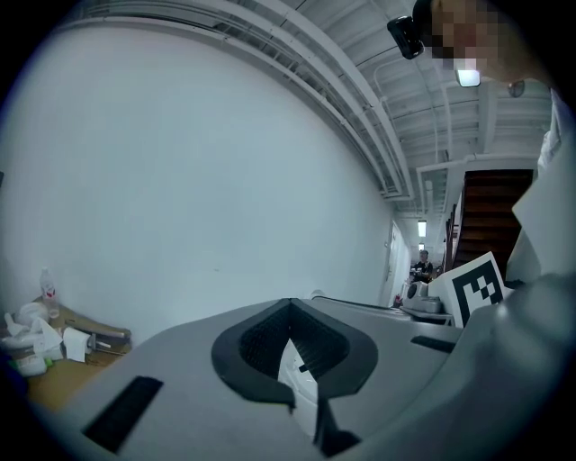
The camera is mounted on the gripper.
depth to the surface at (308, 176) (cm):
94
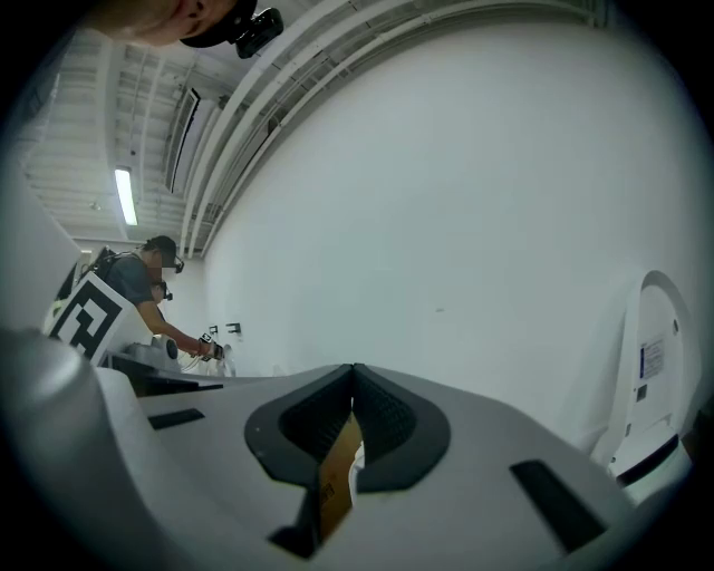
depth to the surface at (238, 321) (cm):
145
